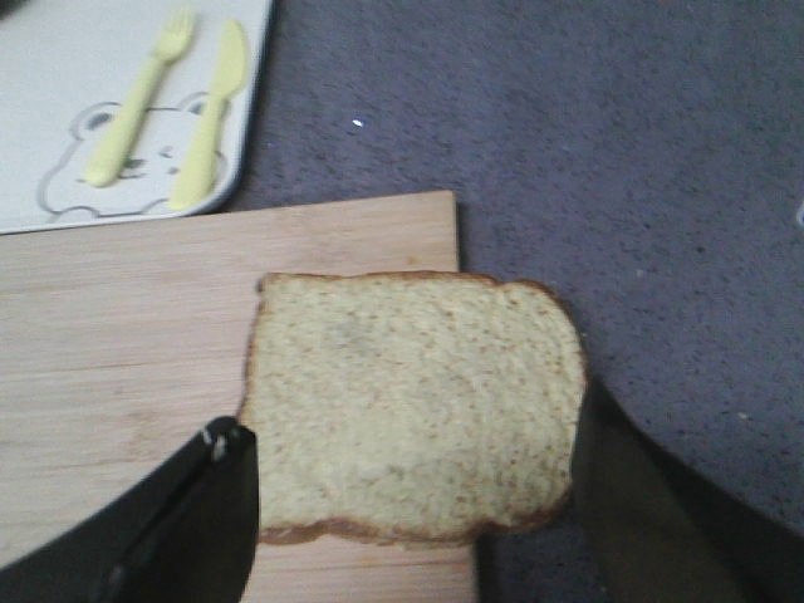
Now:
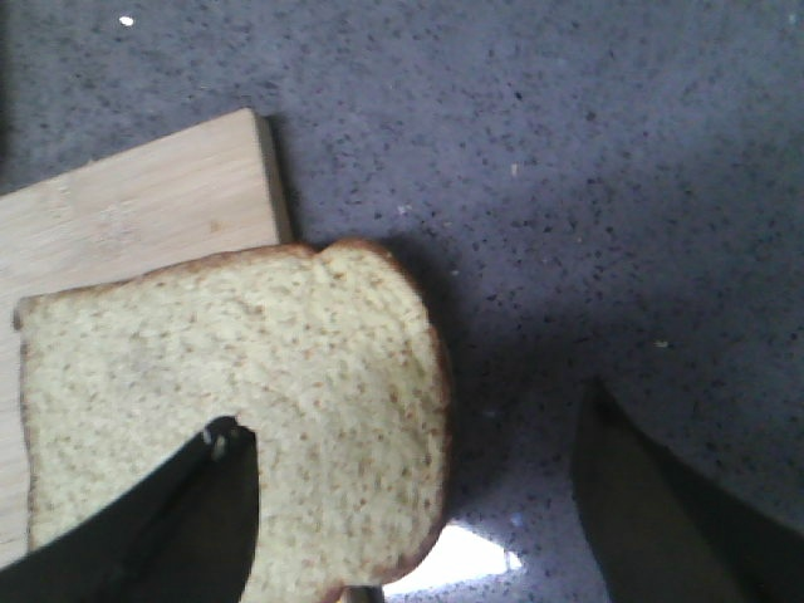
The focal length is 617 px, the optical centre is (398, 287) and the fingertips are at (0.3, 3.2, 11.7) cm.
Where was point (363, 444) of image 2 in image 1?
[518, 420]
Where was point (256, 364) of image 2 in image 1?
[442, 350]
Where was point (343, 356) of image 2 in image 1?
[511, 356]
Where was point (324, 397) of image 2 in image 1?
[492, 382]
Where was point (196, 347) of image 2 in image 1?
[398, 329]
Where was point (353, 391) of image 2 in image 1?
[515, 382]
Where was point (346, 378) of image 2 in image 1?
[511, 372]
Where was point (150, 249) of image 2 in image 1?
[358, 266]
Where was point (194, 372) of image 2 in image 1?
[393, 346]
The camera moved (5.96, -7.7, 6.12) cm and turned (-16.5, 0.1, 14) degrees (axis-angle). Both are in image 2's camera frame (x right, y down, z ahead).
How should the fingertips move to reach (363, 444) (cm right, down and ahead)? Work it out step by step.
In image 1: (518, 420)
Lens distortion: small
Without the rotation = (518, 420) rotated by (16.5, -0.1, -14) degrees = (522, 210)
Disparity in y = 210 − 444 = -234 px
Pixels from centre = 210 − 287 = -77 px
Depth = (focal length × move down − pixels from centre × move ahead) ÷ disparity = (617 × (-7.7) − (-77) × 6.12) ÷ (-234) = (-4750.9 − (-471.24)) ÷ (-234) = -4279.66 ÷ (-234) = 18.3 cm
Right of the camera = (x − centre x) × depth ÷ focal length = (363 − 398) × 18.3 ÷ 617 = -1.0 cm
Down from the camera = (y − centre y) × depth ÷ focal length = (444 − 287) × 18.3 ÷ 617 = 4.7 cm
From the fingertips = (right, down, depth) − fingertips = (-1.0, 4.7, 18.3) − (0.3, 3.2, 11.7) = (-1.3, 1.5, 6.6) cm
Between the fingers? no
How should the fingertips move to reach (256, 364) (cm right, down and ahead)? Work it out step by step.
In image 1: (442, 350)
Lens distortion: small
Without the rotation = (442, 350) rotated by (16.5, -0.1, -14) degrees = (434, 160)
Disparity in y = 160 − 364 = -204 px
Pixels from centre = 160 − 287 = -127 px
Depth = (focal length × move down − pixels from centre × move ahead) ÷ disparity = (617 × (-7.7) − (-127) × 6.12) ÷ (-204) = (-4750.9 − (-777.24)) ÷ (-204) = -3973.66 ÷ (-204) = 19.5 cm
Right of the camera = (x − centre x) × depth ÷ focal length = (256 − 398) × 19.5 ÷ 617 = -4.5 cm
Down from the camera = (y − centre y) × depth ÷ focal length = (364 − 287) × 19.5 ÷ 617 = 2.4 cm
From the fingertips = (right, down, depth) − fingertips = (-4.5, 2.4, 19.5) − (0.3, 3.2, 11.7) = (-4.8, -0.8, 7.8) cm
Between the fingers? no
